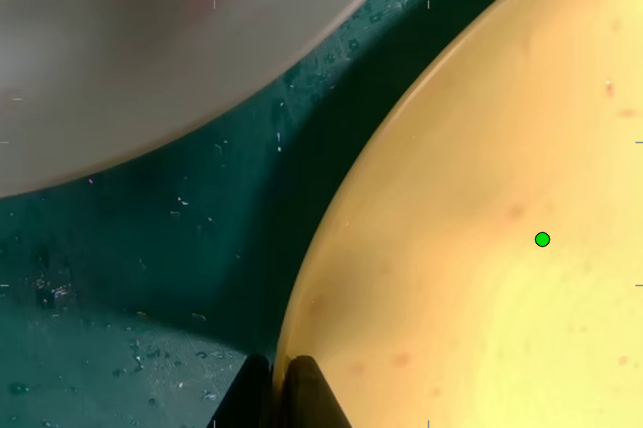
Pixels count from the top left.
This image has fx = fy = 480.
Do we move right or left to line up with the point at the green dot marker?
right
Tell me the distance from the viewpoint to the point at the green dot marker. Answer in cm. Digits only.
9.7
